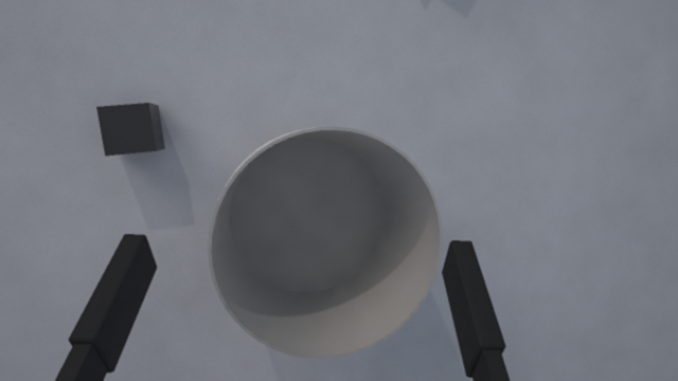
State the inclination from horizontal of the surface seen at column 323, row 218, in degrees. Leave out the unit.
0
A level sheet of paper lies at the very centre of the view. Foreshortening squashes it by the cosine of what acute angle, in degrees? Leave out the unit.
14
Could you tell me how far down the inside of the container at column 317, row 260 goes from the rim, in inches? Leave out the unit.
2.1
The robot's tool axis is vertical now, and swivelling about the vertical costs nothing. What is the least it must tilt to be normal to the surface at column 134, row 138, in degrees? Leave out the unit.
0
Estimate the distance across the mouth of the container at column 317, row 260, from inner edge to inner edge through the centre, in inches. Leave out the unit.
3.2
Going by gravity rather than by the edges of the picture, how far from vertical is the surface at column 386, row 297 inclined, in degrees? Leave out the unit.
2
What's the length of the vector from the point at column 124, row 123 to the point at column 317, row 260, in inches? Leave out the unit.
4.0
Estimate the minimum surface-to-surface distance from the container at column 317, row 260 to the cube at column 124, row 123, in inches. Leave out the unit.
1.2
